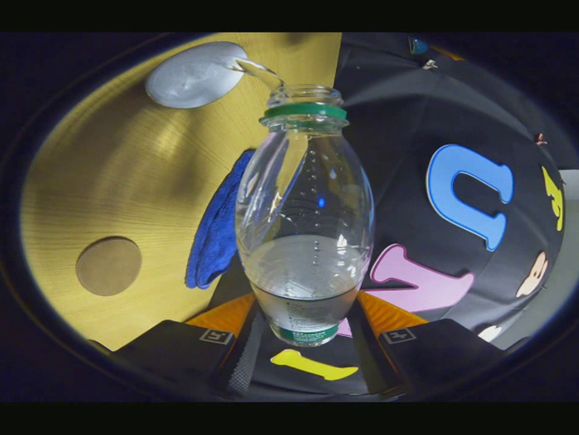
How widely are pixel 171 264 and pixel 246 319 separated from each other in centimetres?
19.8

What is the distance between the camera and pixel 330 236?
0.241 ft

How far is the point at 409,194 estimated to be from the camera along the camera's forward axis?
39.5 centimetres

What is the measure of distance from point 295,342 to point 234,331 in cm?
6.2

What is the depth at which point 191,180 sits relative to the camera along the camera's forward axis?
20.3 cm

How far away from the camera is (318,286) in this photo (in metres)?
0.079

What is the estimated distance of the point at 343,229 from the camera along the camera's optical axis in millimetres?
74

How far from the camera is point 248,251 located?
0.281 feet

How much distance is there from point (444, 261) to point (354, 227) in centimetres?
44.0

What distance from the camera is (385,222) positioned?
40.3cm

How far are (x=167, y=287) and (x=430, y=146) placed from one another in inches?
27.65

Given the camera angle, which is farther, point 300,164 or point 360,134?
point 360,134

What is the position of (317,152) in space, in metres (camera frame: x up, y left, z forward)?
(0.030, -0.011, 0.069)

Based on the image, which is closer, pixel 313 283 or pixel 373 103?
pixel 313 283

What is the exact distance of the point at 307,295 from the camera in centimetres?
8.0

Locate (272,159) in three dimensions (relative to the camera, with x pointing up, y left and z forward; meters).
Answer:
(0.028, 0.008, 0.074)

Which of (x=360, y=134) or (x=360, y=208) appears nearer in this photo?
(x=360, y=208)

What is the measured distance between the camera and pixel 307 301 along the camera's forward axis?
81 millimetres

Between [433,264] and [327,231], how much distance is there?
433 millimetres

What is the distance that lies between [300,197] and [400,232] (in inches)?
16.09

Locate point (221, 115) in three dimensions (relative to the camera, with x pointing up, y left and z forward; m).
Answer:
(0.143, 0.086, 0.174)
